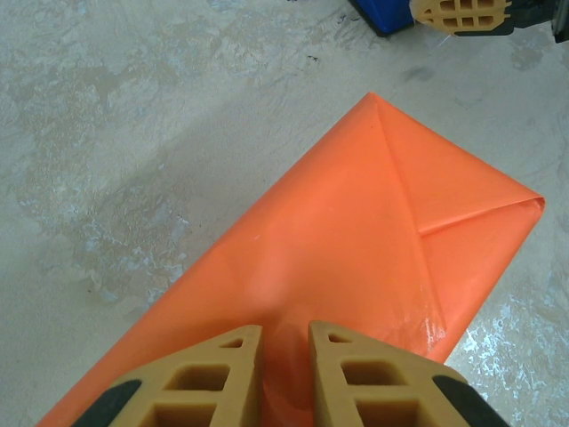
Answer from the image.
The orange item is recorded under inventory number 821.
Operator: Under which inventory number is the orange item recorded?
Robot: 821
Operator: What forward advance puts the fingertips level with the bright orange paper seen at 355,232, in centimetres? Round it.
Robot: about 2 centimeters
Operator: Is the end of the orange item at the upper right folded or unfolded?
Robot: Folded
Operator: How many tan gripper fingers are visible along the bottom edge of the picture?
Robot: Two
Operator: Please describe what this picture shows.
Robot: A smooth, bright orange sheet-like item lies on a mottled grey surface beneath tan gripper fingers, with part of a blue object and another tan slotted piece at the top right.
